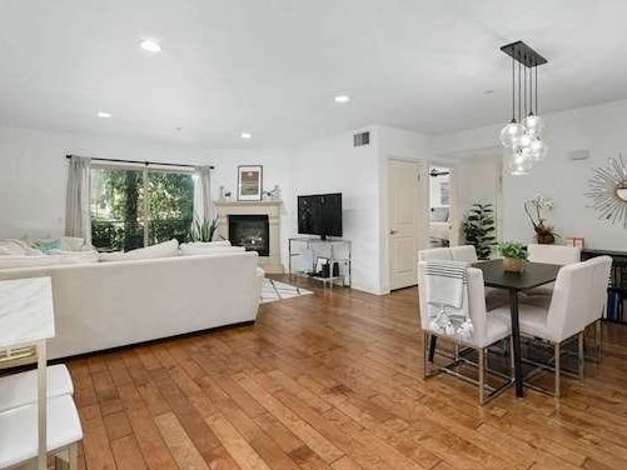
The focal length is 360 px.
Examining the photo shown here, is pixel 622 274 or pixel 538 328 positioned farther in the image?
pixel 622 274

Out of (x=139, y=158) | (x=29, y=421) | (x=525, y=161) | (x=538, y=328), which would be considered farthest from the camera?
(x=139, y=158)

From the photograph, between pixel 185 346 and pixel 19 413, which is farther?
pixel 185 346

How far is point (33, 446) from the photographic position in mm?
1053

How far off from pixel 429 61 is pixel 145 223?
17.6ft

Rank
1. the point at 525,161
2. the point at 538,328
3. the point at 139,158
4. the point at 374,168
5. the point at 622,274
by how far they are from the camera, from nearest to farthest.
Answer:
1. the point at 538,328
2. the point at 525,161
3. the point at 622,274
4. the point at 374,168
5. the point at 139,158

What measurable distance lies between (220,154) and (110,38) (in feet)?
15.1

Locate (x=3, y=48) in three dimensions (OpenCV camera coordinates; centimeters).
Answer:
(-237, -143, 254)

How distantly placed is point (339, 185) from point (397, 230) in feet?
3.83

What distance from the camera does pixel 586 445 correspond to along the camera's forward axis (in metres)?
1.99

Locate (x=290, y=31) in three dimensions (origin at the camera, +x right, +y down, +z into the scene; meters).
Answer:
(-0.16, -1.41, 2.43)

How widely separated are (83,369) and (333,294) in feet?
11.0

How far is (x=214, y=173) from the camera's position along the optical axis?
6993mm

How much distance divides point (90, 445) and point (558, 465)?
2377 millimetres

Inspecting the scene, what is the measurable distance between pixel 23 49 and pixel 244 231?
192 inches

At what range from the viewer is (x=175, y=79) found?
326 centimetres

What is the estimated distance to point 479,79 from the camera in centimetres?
344

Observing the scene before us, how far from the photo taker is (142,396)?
7.79 feet

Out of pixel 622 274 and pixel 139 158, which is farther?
pixel 139 158

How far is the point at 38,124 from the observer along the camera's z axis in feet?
15.8

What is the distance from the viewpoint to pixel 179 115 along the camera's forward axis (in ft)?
14.8

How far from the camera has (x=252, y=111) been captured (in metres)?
4.42

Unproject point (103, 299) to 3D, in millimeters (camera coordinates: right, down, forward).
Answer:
(-1801, 548, 2961)
